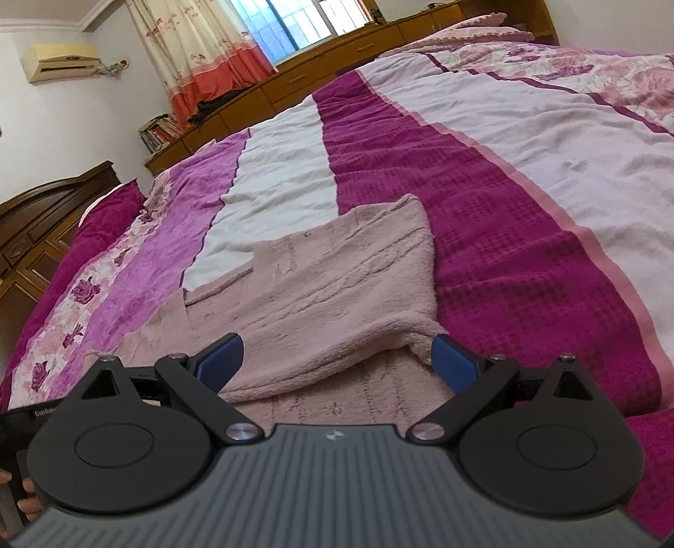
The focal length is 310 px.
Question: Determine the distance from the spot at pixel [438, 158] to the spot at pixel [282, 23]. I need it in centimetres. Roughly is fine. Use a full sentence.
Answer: The distance separating the spot at pixel [438, 158] and the spot at pixel [282, 23] is roughly 288 centimeters.

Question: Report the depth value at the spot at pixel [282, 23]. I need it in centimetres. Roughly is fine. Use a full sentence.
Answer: Looking through the camera, the spot at pixel [282, 23] is about 225 centimeters away.

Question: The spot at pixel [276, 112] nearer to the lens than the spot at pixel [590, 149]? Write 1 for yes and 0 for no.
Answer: 0

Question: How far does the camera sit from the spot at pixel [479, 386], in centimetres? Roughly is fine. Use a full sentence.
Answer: The distance between the lens and the spot at pixel [479, 386] is 7 centimeters.

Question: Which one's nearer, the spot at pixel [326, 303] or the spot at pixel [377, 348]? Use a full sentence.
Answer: Of the spot at pixel [326, 303] and the spot at pixel [377, 348], the lower depth value goes to the spot at pixel [377, 348].

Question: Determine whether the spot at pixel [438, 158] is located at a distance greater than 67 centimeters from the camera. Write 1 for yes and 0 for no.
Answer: 0

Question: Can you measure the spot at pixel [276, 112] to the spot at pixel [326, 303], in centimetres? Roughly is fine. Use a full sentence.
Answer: Measured point to point, the spot at pixel [276, 112] and the spot at pixel [326, 303] are 231 centimeters apart.

